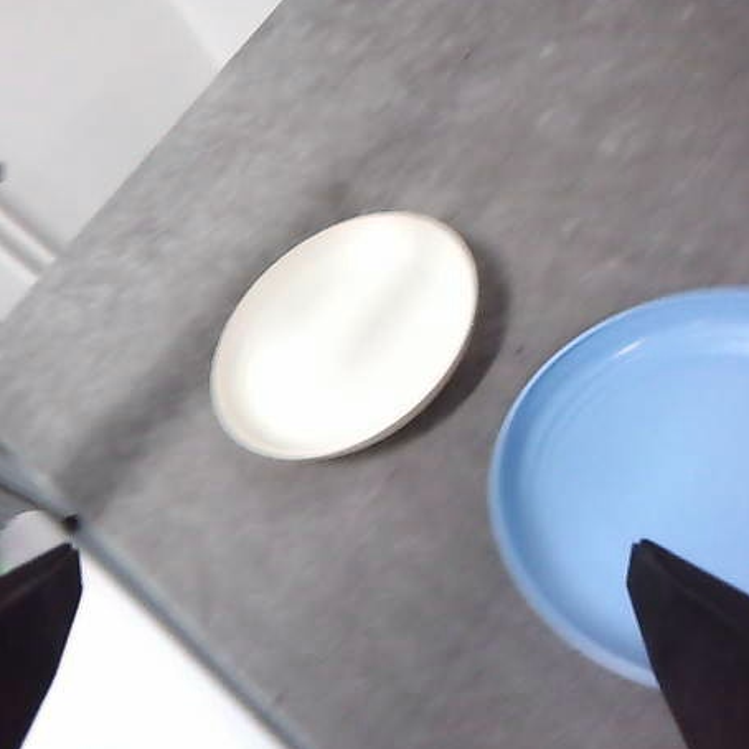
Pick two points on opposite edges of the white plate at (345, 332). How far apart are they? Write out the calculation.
Physical size: about 19.9 cm
Edges: (240, 444), (452, 231)
Size in the image = sqrt((452 - 240)^2 + (444 - 231)^2) = 301 px
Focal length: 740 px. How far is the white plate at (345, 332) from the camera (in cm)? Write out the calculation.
Distance = focal length * physical size / size in the image = 740 * 19.9 / 301 = 48.9 cm
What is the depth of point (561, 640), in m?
0.352
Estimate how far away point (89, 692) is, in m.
0.473
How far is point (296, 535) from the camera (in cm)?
45.8
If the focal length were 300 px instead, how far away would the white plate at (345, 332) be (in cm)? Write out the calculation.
Distance = focal length * physical size / size in the image = 300 * 19.9 / 301 = 19.8 cm
